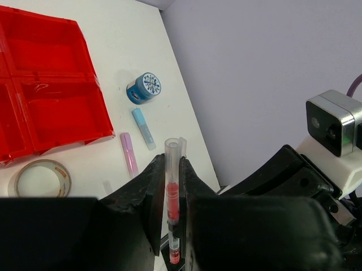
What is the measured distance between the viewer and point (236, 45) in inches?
27.91

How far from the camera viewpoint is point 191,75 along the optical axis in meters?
0.828

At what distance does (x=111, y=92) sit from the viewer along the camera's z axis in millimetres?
558

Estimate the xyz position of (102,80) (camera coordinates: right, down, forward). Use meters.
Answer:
(-0.194, -0.142, 0.548)

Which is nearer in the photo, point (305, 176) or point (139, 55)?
point (305, 176)

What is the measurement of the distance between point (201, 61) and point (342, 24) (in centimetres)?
40.9

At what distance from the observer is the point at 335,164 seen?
6.89 inches

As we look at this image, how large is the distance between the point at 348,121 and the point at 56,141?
380 mm

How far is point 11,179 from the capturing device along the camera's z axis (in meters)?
0.358

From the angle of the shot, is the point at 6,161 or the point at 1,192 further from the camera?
the point at 1,192

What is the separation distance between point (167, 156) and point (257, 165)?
0.666 meters

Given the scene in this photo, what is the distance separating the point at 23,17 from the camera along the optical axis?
1.243 feet

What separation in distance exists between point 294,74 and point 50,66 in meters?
0.621

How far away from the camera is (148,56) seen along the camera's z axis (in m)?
0.695

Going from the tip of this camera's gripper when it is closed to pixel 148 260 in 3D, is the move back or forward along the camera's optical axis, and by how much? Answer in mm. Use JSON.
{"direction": "back", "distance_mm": 68}

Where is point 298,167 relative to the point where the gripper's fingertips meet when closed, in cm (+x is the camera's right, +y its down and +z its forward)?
(10.6, 0.9, 3.8)

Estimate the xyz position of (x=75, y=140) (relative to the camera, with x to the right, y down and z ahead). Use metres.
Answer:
(-0.183, 0.005, 0.384)

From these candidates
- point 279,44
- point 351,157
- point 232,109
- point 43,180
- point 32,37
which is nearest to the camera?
point 351,157

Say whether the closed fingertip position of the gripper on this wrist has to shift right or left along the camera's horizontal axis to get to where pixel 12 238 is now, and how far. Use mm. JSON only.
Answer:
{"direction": "left", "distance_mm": 18}

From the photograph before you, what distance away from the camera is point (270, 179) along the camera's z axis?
190 millimetres

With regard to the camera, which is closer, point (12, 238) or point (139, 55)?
point (12, 238)

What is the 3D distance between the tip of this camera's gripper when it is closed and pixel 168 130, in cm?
53.3

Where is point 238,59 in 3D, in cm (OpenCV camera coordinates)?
(18.7, -25.1, 71.2)

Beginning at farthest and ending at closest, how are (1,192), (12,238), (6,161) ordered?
(1,192) → (6,161) → (12,238)

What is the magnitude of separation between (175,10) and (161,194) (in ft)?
2.795

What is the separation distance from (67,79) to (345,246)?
455mm

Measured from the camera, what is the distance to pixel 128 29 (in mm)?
661
